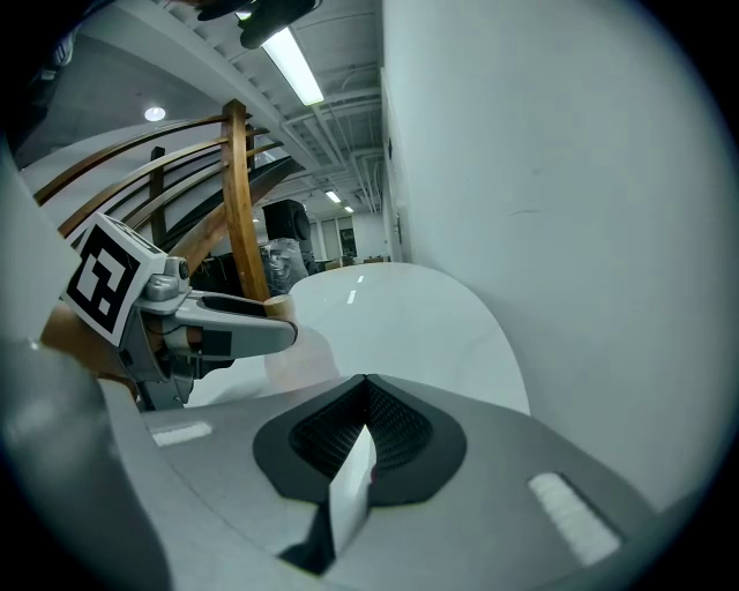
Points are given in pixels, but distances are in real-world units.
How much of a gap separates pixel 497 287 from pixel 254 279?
4.591ft

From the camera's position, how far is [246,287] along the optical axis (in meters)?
1.18

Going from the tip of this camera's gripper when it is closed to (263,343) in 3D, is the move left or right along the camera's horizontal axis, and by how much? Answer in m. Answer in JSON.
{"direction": "left", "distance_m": 0.077}

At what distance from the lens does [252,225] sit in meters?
1.14

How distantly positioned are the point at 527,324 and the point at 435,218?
18.83 inches

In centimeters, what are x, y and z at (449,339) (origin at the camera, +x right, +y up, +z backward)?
(11.4, -6.5, -23.4)

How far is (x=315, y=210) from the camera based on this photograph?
351.4 centimetres

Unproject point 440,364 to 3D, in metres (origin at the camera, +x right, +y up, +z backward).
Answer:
(0.086, -0.084, -0.196)

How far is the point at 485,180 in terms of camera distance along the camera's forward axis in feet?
0.82

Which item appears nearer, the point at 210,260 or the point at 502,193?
the point at 502,193

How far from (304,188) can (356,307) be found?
3.75 meters

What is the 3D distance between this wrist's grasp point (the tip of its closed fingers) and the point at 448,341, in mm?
173

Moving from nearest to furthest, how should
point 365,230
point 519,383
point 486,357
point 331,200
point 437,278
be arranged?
1. point 519,383
2. point 486,357
3. point 437,278
4. point 331,200
5. point 365,230

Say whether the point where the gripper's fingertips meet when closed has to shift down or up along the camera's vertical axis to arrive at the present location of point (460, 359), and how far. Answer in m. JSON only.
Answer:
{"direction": "down", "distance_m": 0.026}

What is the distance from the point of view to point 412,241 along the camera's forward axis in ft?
3.27

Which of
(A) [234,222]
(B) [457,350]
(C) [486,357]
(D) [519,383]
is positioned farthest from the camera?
(A) [234,222]

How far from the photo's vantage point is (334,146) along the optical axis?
1.79 meters

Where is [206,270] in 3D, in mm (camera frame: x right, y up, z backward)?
(-1439, 210, -1227)

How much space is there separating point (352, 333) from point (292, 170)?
103.41 inches

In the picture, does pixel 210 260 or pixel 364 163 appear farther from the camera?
pixel 364 163

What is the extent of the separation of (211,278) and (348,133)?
2.21 metres

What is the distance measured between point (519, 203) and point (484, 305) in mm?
184

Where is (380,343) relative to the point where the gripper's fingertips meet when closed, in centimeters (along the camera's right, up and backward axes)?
(2.4, -2.1, -15.4)

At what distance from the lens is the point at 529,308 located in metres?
0.20

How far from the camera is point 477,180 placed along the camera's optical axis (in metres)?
0.28

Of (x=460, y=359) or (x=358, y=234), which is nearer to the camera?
(x=460, y=359)

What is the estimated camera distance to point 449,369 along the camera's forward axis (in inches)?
7.22
